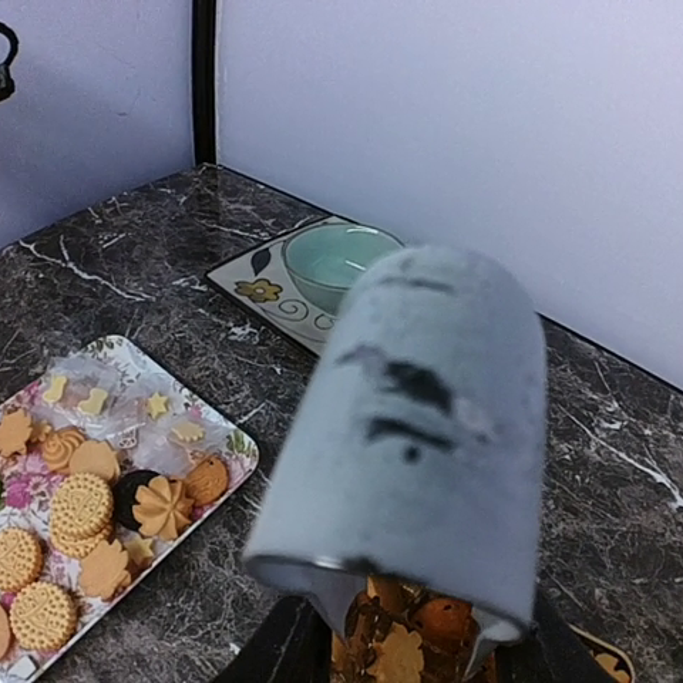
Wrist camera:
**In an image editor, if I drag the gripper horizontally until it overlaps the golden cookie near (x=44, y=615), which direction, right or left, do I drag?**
left

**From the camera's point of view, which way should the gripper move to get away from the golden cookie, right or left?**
right

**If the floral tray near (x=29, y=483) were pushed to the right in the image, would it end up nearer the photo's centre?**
yes

